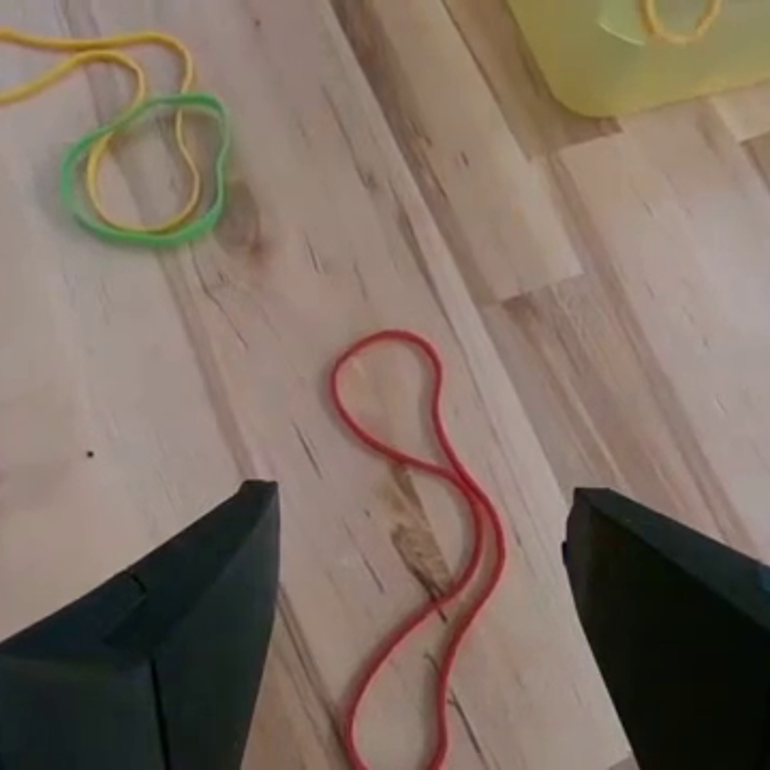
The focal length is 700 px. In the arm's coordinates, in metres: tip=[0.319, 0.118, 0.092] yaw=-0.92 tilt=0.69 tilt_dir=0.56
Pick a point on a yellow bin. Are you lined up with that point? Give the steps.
Yellow bin: pixel (617, 73)
Spot straight below the gripper: (378, 558)
Error right in the image ~ 0.081 m
Error up in the image ~ 0.161 m
Image right, in the arm's axes = (cos(yaw), sin(yaw)) = (cos(-0.92), sin(-0.92)) = (0.606, -0.796)
Image up, in the arm's axes = (-sin(yaw), cos(yaw)) = (0.796, 0.606)
Move = error right * image right + error up * image up = 0.081 * (0.606, -0.796) + 0.161 * (0.796, 0.606) = (0.177, 0.033) m
New position = tip + move = (0.319, 0.118) + (0.177, 0.033) = (0.496, 0.151) m
Length of the move = sqrt(0.177**2 + 0.033**2) = 0.180 m
Lined up (within 0.02 m)? 0.180 >= 0.02, so no
